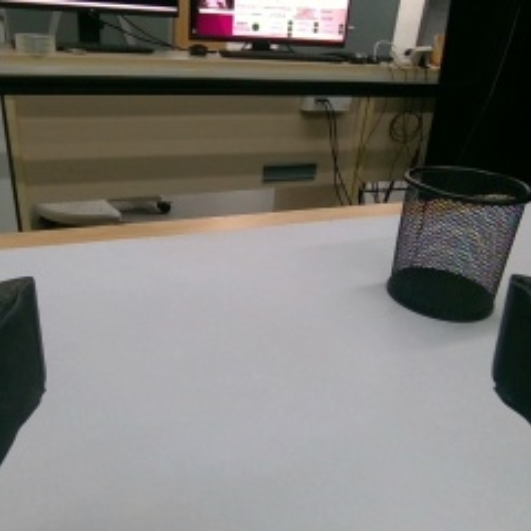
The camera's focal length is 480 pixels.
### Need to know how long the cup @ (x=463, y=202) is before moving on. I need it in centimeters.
12 cm or so.

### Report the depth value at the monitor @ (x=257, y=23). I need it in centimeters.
Maybe 175 cm.

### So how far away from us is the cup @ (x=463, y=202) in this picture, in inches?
I'd say 13 in.

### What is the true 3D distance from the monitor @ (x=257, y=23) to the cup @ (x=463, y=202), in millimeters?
The distance is about 1657 mm.

